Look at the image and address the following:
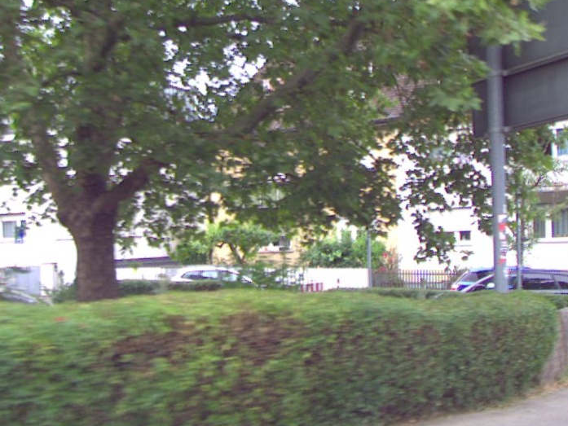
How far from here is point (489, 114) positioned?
10.4 metres

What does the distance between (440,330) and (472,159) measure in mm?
6368

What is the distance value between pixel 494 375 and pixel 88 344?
4735 millimetres

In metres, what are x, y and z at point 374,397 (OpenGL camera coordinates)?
(0.72, -1.45, -6.62)

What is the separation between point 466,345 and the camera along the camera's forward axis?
7.47 metres

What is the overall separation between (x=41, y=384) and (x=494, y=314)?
461 centimetres

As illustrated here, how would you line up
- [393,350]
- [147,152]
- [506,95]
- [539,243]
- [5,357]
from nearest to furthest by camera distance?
[5,357], [393,350], [147,152], [506,95], [539,243]

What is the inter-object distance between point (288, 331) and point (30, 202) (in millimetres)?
10175

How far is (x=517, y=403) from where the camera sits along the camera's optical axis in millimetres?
8428

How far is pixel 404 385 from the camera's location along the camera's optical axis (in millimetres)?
7172

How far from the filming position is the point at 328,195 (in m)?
11.5

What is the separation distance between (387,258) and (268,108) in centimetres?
1980

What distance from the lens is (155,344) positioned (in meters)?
5.20

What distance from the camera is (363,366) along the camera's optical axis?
21.1ft

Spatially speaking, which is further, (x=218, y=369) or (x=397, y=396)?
(x=397, y=396)

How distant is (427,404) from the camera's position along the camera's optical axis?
7337 mm

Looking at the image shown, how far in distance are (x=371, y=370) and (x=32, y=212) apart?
9598mm

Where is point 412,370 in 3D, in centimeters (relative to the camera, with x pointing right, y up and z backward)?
(108, -129, -696)

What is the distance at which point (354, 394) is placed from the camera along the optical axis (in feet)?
21.0

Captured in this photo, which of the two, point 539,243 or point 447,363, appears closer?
point 447,363

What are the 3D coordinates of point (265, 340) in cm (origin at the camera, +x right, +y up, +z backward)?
(-14, -87, -570)

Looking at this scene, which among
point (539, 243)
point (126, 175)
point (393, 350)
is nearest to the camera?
point (393, 350)

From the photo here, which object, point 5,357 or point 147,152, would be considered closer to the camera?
point 5,357
